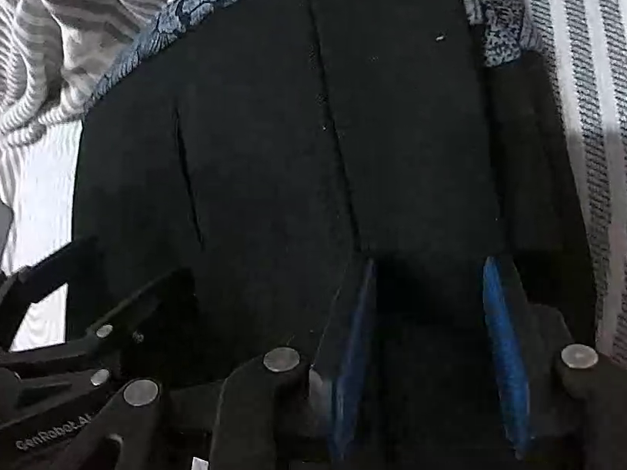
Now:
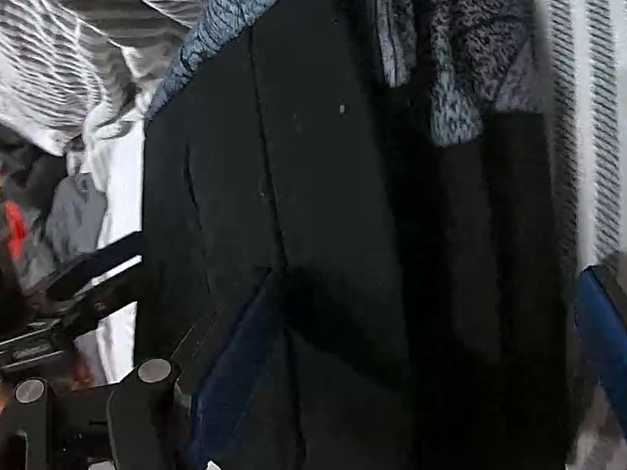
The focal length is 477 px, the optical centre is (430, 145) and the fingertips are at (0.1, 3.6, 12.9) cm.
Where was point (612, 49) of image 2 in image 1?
[588, 37]
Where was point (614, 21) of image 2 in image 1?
[588, 14]
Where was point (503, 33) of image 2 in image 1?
out of view
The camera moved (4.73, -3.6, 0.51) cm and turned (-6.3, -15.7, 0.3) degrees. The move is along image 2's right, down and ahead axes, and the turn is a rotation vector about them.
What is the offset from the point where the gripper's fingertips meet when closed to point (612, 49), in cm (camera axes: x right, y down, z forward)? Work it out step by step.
Same point in image 1: (588, 37)
Lens distortion: large, but it mostly cancels out here
Corrected for the turn = (588, 37) rotated by (6.3, 15.7, -0.3) degrees = (761, -42)
Disparity in x = 761 - 612 = 149 px
Pixels from centre = 761 - 430 = 331 px
Depth = (focal length × move right - pixels from centre × move ahead) / disparity = (477 × 4.73 - 331 × 0.51) / 149 = (2256.21 - 168.81) / 149 = 2087.4 / 149 = 14.0 cm
Right of the camera ≈ 5.7 cm
Down from the camera ≈ -3.0 cm
Offset = (right, down, depth) - fingertips = (5.7, -3.0, 14.0) - (0.1, 3.6, 12.9) = (5.6, -6.6, 1.1) cm
Would the fingertips close on that exact spot? no
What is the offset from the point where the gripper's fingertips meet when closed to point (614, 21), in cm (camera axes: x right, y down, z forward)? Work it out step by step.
Same point in image 1: (588, 14)
Lens distortion: large, but it mostly cancels out here
Corrected for the turn = (588, 14) rotated by (6.3, 15.7, -0.3) degrees = (762, -71)
Disparity in x = 762 - 614 = 148 px
Pixels from centre = 762 - 430 = 332 px
Depth = (focal length × move right - pixels from centre × move ahead) / disparity = (477 × 4.73 - 332 × 0.51) / 148 = (2256.21 - 169.32) / 148 = 2086.89 / 148 = 14.1 cm
Right of the camera ≈ 5.9 cm
Down from the camera ≈ -4.0 cm
Offset = (right, down, depth) - fingertips = (5.9, -4.0, 14.1) - (0.1, 3.6, 12.9) = (5.8, -7.6, 1.2) cm
Would the fingertips close on that exact spot? no
